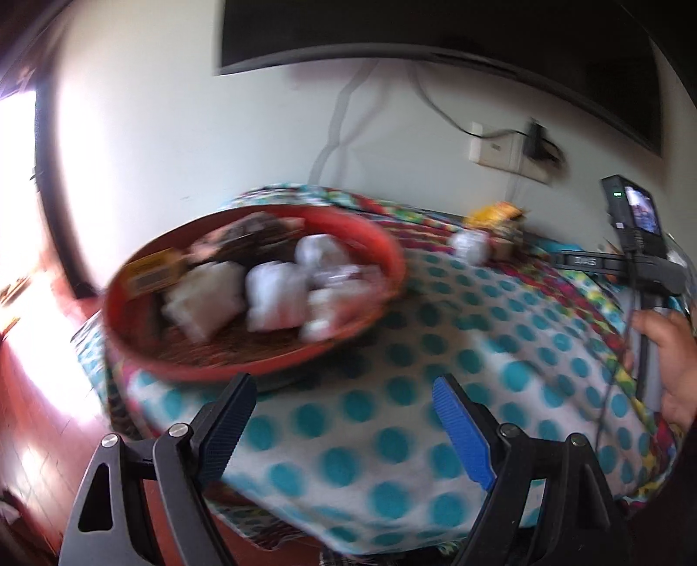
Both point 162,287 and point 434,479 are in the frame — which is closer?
point 434,479

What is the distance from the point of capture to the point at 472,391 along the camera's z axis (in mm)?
169

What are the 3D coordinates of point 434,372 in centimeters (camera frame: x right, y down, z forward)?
(6.7, 5.3, 18.5)

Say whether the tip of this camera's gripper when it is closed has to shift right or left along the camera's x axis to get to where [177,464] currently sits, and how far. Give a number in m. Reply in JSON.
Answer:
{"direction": "left", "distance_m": 0.045}

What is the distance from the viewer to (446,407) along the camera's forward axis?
9.5 cm

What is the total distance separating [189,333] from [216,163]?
21.90 inches

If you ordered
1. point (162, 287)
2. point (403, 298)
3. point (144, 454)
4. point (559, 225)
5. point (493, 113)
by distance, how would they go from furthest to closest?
point (559, 225)
point (493, 113)
point (403, 298)
point (162, 287)
point (144, 454)

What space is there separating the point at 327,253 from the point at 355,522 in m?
0.21

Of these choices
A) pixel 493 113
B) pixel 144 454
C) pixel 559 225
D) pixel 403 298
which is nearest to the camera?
pixel 144 454

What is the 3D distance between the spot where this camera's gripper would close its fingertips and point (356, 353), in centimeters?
7.0

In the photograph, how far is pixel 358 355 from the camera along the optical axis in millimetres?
199

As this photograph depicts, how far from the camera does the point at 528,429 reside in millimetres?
137

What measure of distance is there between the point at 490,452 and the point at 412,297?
20.3cm

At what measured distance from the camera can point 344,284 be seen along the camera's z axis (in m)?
0.21

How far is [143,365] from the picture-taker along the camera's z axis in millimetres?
128

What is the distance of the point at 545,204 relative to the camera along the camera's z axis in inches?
16.65

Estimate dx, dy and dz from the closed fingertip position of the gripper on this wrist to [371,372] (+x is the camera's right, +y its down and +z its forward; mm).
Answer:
(20, 17, 55)

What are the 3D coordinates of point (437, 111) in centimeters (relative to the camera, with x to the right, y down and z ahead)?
(17.6, -35.9, 39.3)

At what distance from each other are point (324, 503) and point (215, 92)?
0.77m

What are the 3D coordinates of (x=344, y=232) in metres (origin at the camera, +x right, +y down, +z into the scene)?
(0.000, -0.092, 0.357)

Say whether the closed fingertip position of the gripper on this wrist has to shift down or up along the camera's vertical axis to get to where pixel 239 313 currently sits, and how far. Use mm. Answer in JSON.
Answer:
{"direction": "up", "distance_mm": 23}

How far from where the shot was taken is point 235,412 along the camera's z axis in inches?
3.41

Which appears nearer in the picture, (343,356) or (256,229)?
(343,356)

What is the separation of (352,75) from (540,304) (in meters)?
0.51

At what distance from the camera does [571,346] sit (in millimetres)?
198

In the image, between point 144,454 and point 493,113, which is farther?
point 493,113

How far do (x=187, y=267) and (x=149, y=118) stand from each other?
0.75 metres
